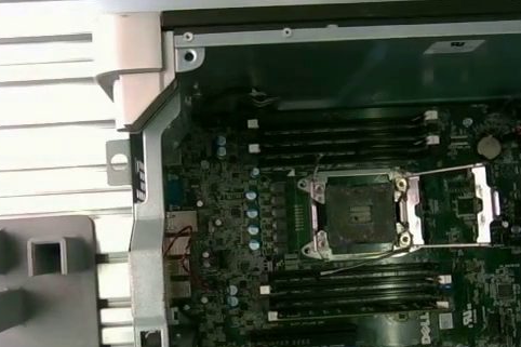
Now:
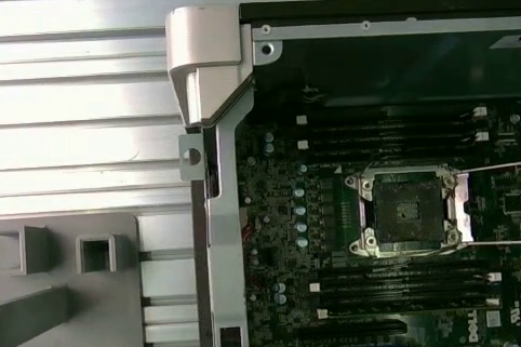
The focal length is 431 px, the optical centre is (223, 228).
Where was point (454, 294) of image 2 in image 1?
[406, 297]
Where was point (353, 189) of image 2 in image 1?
[306, 192]
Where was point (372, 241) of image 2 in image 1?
[324, 244]
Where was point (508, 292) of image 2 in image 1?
[460, 294]
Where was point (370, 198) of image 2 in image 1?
[322, 201]
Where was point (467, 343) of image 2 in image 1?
[419, 345]
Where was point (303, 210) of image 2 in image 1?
[254, 213]
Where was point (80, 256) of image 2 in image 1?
[31, 259]
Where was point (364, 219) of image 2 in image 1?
[317, 222]
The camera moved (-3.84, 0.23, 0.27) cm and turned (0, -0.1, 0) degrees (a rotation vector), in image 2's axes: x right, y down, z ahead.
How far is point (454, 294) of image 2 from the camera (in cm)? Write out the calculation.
Match in image 1: (406, 297)
Lens distortion: small
Without the rotation = (406, 297) rotated by (0, 0.1, 0) degrees = (407, 297)
Shift in x = 407 - 454 = -47 px
Pixels from centre = 407 - 223 = 184 px
Depth = (focal length * move right - pixels from centre * move ahead) / shift = (431 * (-3.84) - 184 * 0.27) / (-47) = (-1655.04 - 49.68) / (-47) = -1704.72 / (-47) = 36.3 cm
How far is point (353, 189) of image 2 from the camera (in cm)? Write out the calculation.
Match in image 1: (306, 192)
Lens distortion: small
Without the rotation = (306, 192) rotated by (0, 0.1, 0) degrees = (307, 192)
Shift in x = 307 - 353 = -46 px
Pixels from centre = 307 - 223 = 84 px
Depth = (focal length * move right - pixels from centre * move ahead) / shift = (431 * (-3.84) - 84 * 0.27) / (-46) = (-1655.04 - 22.68) / (-46) = -1677.72 / (-46) = 36.5 cm
